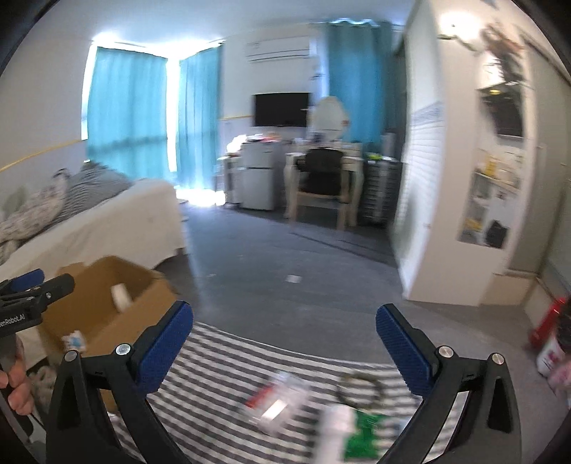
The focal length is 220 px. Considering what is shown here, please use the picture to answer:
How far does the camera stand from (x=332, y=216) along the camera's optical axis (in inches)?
96.87

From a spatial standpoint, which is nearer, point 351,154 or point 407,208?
point 407,208

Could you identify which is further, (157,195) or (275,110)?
(275,110)

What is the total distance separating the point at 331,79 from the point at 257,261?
2179 mm

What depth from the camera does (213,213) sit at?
257.9 centimetres

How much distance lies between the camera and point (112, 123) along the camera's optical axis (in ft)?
6.139

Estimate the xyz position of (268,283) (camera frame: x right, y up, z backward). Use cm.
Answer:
(-10.0, -27.7, -136.8)

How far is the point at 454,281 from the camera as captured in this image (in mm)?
1034

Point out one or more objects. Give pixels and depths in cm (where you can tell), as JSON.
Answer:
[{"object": "box", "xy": [104, 303], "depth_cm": 41.2}, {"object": "cloth", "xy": [228, 375], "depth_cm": 30.5}, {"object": "clear packet", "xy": [278, 400]}, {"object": "dark ring", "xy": [360, 387]}]

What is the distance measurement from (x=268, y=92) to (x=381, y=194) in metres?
1.839

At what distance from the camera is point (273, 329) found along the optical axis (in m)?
1.028

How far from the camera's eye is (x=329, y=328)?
1029 mm

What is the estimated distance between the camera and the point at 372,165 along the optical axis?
1.959 metres

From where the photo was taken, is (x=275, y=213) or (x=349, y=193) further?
(x=275, y=213)

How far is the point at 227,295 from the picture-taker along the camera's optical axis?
1.259 meters

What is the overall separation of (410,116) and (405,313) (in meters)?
1.510

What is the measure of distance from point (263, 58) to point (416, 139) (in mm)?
2136

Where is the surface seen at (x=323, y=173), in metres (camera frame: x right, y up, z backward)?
(0.310, 0.521, -1.665)
